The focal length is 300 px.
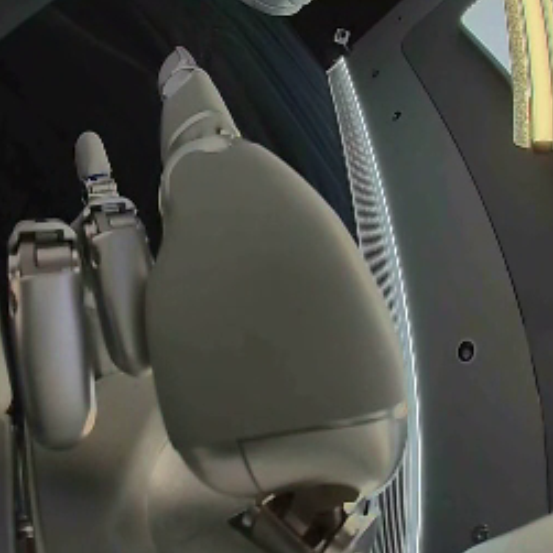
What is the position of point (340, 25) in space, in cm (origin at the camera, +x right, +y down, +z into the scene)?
(75.1, -185.1, 247.2)

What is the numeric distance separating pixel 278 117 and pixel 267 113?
10.4 cm

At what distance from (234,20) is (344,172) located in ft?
3.384

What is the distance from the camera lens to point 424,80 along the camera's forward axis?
5.892 feet

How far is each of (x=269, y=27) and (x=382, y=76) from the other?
942 mm

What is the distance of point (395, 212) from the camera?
1.598 metres

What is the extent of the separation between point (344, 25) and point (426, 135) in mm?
1508

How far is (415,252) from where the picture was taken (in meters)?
1.433

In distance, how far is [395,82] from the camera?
1.983m

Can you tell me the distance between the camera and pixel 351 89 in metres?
2.323

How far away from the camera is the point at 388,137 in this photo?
183.8 cm

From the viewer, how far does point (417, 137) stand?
1682mm

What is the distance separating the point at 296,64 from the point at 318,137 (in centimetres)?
59.3

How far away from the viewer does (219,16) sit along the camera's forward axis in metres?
1.243

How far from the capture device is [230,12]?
1373 mm

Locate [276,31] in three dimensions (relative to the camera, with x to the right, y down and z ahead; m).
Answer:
(0.087, -1.433, 1.926)

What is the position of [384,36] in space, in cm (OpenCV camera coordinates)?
(109.0, -160.1, 228.7)

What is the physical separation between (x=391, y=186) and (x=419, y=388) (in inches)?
36.02
